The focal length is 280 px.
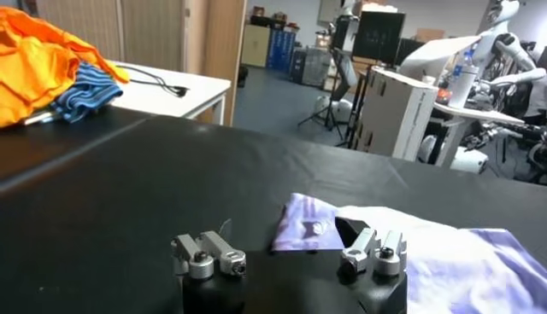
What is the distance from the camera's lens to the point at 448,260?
0.257m

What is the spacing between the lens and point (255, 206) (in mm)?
371

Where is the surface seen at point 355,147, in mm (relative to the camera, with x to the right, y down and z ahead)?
(582, -75, 1985)

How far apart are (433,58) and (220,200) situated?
2500 mm

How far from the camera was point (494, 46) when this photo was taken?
2.330 meters

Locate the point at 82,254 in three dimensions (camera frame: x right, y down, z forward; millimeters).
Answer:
(-178, 90, 258)

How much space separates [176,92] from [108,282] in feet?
2.255

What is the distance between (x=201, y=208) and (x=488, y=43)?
2.900 m

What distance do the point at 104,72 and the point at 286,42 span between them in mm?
6791

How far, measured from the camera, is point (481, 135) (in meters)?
1.982

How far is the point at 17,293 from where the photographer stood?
21.7 centimetres

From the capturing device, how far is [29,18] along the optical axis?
0.552m

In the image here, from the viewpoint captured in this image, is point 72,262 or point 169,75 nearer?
point 72,262

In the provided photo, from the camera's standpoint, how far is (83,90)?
0.560 meters

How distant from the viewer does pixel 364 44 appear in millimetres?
2092

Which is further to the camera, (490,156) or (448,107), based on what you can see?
(490,156)

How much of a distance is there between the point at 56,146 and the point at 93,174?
119 mm

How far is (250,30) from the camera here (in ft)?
22.849

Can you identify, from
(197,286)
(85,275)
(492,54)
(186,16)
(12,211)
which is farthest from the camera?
(492,54)

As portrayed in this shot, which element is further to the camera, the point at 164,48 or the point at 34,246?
the point at 164,48

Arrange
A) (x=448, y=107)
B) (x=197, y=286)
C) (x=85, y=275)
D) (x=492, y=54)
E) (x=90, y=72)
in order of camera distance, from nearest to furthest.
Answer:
(x=197, y=286) → (x=85, y=275) → (x=90, y=72) → (x=448, y=107) → (x=492, y=54)

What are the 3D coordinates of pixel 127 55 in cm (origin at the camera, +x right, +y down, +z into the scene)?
(-101.2, -70.7, 193.4)

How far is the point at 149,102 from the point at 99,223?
19.69 inches
